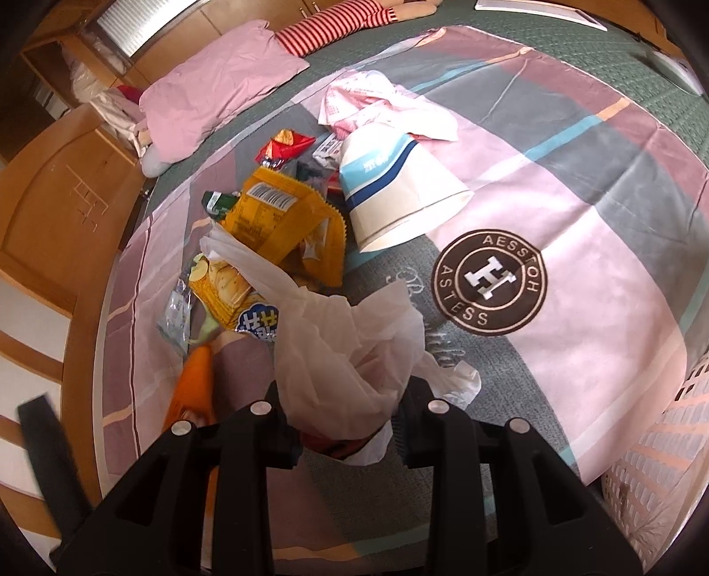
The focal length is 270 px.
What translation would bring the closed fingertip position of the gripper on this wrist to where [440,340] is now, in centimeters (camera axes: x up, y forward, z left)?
(0.2, 3.7, -5.6)

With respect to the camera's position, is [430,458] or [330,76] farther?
[330,76]

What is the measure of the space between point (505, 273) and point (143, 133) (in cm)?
110.9

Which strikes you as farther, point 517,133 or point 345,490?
point 517,133

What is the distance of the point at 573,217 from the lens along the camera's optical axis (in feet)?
0.512

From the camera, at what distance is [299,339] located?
0.087 meters

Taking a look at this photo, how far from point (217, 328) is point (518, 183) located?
31.4 cm

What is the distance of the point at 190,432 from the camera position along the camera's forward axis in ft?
0.202

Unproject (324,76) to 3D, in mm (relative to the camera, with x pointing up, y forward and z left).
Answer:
(477, 478, 62)

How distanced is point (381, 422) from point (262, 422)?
0.037 m

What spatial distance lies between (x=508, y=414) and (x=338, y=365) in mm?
120

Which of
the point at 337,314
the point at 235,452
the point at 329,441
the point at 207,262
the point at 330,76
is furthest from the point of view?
the point at 330,76

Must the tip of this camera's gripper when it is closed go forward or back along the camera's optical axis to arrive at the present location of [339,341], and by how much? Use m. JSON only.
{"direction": "back", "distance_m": 0.037}

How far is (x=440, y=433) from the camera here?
2.66 inches

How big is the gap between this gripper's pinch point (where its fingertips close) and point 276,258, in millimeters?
87

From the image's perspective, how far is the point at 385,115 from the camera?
21.0 cm

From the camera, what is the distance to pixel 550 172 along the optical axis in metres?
0.178

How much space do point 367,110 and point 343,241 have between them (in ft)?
0.464

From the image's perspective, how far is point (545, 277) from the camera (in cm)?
15.2

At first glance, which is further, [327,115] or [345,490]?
[327,115]

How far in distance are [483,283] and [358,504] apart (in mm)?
172

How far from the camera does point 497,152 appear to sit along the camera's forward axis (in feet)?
0.686

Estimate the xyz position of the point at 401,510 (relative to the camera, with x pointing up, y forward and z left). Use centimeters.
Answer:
(-14.1, 12.8, -3.2)

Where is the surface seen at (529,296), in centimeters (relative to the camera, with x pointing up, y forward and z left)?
(-0.6, 15.3, -11.7)

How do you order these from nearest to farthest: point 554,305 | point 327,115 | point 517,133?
point 554,305
point 517,133
point 327,115

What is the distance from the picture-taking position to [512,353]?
0.471 feet

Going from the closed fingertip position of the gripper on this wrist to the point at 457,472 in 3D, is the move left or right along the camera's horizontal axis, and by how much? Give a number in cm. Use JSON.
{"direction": "right", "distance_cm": 2.4}
